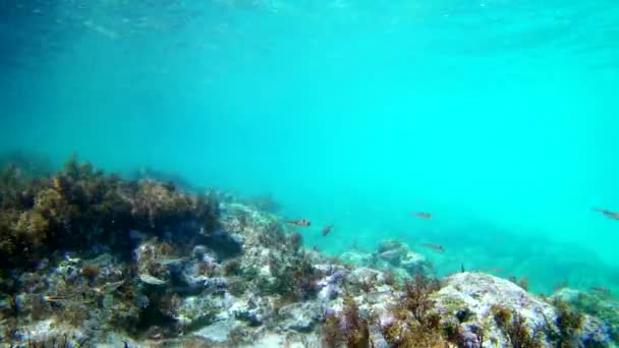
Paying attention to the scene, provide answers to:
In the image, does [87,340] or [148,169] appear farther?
[148,169]

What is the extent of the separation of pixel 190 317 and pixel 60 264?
8.77 ft

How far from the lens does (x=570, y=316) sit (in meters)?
4.27

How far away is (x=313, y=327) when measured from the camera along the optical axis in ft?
19.1

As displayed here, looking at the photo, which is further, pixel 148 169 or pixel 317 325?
pixel 148 169

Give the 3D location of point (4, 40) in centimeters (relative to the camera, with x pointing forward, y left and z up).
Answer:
(2808, 2534, 1112)

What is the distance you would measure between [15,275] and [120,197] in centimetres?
245

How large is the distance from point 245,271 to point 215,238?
150 cm

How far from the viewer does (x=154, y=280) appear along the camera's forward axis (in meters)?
5.84

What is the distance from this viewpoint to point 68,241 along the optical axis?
6.72 metres

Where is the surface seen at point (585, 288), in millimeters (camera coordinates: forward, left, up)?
(17453, -14276, -5916)

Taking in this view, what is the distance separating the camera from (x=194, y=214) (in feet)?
28.1

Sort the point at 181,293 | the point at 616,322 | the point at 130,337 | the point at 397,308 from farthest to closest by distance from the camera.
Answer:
the point at 616,322
the point at 181,293
the point at 130,337
the point at 397,308

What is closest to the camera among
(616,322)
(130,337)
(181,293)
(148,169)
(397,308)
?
(397,308)

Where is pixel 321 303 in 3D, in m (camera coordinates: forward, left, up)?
(6.29, -0.22, -2.41)

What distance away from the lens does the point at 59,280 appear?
582 cm

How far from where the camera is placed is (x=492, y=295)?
444cm

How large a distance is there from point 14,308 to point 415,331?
5.83m

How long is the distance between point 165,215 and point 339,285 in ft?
14.6

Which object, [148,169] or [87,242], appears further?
[148,169]

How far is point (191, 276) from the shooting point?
6730mm

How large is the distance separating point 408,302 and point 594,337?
2339 millimetres

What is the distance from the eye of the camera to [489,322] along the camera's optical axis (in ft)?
12.9
